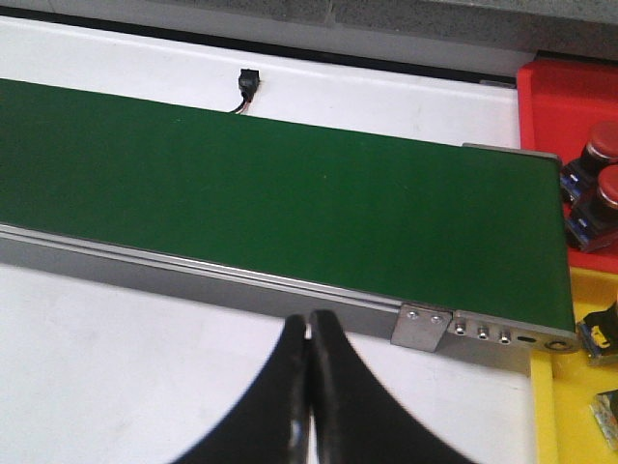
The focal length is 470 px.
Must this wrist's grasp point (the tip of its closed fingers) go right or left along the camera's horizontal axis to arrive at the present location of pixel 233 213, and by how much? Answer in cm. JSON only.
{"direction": "left", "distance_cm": 5.8}

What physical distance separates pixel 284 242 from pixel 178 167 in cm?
11.2

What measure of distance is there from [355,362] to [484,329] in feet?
0.83

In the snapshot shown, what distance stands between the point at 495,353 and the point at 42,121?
42.1cm

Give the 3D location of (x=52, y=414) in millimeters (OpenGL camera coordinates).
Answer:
(-182, -139, -345)

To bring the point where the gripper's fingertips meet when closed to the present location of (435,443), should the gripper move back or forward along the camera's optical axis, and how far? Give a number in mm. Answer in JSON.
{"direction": "back", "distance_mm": 53}

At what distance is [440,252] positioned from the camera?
337mm

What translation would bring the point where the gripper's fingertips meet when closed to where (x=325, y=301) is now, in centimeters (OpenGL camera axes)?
(1.1, -2.5, -22.0)

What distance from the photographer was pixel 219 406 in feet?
1.14

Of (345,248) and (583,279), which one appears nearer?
(345,248)

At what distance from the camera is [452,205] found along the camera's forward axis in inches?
14.16

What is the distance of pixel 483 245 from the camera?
1.117 feet

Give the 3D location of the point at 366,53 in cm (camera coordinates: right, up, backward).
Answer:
(7.0, 19.3, -55.4)

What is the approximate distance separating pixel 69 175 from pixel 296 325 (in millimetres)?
338

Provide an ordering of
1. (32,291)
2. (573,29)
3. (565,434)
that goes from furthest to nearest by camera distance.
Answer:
1. (573,29)
2. (32,291)
3. (565,434)

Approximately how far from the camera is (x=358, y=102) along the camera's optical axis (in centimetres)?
52.5

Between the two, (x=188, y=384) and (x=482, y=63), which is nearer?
(x=188, y=384)

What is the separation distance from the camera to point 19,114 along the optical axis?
421 mm

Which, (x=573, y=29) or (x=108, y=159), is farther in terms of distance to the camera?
(x=573, y=29)

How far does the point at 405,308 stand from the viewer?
32.0cm

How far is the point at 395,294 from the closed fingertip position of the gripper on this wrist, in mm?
212

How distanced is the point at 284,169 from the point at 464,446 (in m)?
0.24

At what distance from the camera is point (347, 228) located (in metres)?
0.35

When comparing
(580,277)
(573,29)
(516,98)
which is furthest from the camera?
(516,98)

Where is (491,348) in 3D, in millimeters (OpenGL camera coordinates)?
(142, -98, -368)

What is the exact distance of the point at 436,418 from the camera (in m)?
0.34

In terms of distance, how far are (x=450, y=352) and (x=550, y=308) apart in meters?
0.09
